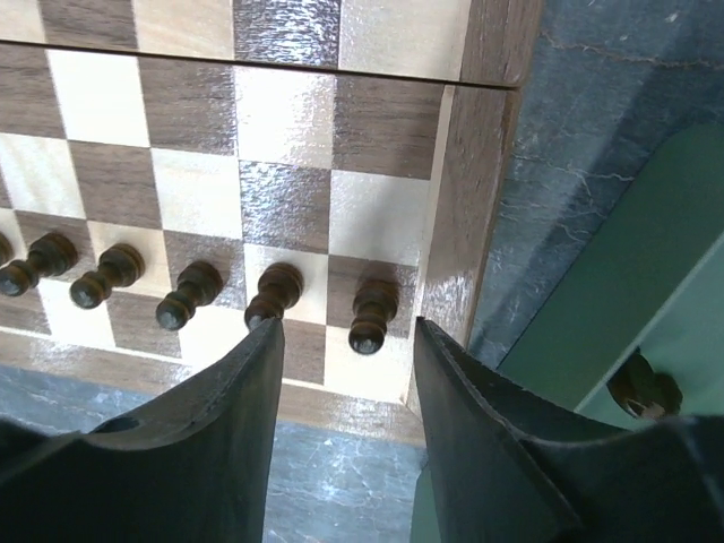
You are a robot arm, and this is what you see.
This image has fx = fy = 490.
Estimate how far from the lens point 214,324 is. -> ~19.0 centimeters.
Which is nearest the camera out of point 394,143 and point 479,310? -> Point 394,143.
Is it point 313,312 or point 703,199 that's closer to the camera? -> Point 703,199.
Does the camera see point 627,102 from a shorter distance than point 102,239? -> Yep.
